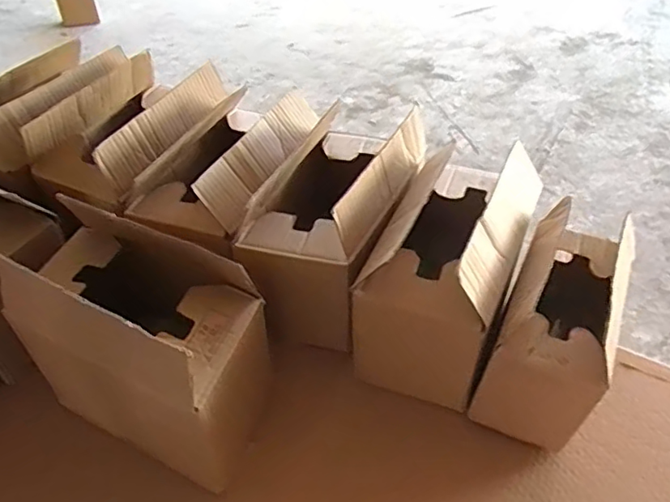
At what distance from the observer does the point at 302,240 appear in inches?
23.55

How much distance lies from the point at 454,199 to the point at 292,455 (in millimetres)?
331

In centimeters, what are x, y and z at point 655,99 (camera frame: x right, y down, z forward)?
(143.8, -68.3, 253.9)

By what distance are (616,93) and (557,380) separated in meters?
2.420

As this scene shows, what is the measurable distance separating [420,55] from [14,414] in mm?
2520

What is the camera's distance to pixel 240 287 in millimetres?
534

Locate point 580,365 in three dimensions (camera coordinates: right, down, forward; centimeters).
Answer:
(21.9, 10.2, 50.5)

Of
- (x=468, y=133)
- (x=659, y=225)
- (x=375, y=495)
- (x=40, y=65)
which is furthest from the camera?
(x=468, y=133)

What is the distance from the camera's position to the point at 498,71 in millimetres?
2717

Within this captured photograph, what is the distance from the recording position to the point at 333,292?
624 mm

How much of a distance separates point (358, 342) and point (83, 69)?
481mm

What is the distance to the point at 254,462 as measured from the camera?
1.985 ft

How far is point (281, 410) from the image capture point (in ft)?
2.076

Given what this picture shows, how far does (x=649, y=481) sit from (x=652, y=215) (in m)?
1.628

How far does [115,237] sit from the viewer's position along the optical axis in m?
0.580

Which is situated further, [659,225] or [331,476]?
[659,225]

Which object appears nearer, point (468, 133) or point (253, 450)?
point (253, 450)

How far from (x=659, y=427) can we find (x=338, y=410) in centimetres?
34.5

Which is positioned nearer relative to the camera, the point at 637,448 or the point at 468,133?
the point at 637,448

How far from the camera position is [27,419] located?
649 mm

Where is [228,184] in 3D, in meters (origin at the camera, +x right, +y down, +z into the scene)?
(-0.118, -0.075, 0.630)

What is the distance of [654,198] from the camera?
2.044 meters

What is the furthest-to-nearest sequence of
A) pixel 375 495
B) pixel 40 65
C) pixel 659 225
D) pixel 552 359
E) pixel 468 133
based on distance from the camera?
pixel 468 133 → pixel 659 225 → pixel 40 65 → pixel 375 495 → pixel 552 359
